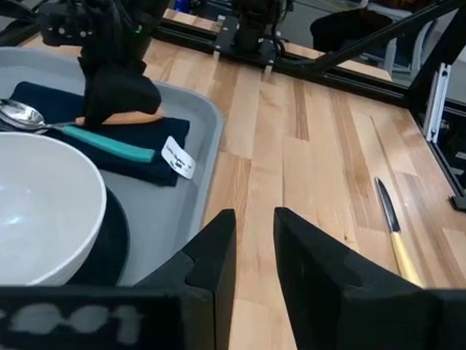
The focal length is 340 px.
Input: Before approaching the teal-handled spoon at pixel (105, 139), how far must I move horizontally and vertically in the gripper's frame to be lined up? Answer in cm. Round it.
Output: left by 15 cm / down by 5 cm
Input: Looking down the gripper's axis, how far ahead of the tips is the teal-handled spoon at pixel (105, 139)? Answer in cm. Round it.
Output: 28 cm
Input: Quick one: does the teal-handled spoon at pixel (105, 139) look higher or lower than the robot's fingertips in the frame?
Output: higher
